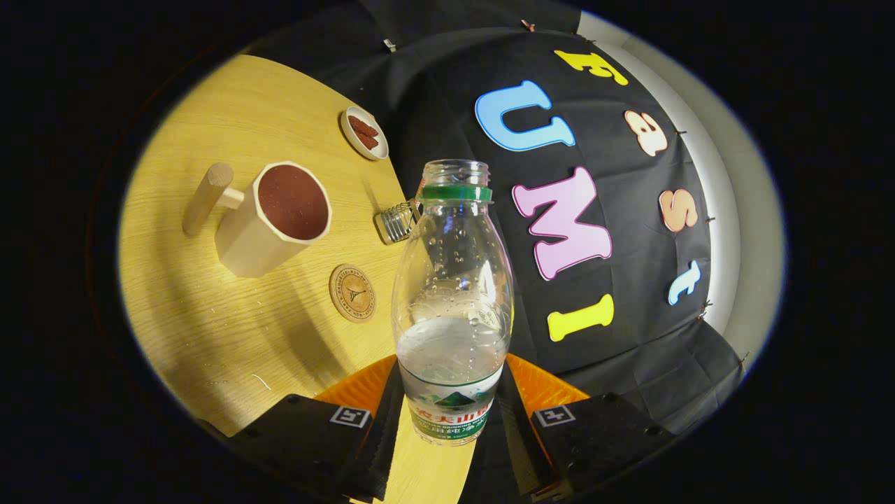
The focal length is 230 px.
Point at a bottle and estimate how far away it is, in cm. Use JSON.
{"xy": [452, 296], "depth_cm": 9.1}
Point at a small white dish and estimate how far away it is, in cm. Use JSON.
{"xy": [361, 113], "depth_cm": 58.5}
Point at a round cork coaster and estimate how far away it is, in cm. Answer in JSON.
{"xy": [352, 295], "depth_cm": 30.2}
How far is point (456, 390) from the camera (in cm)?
9.5
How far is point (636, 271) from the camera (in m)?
0.634
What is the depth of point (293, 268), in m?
0.240
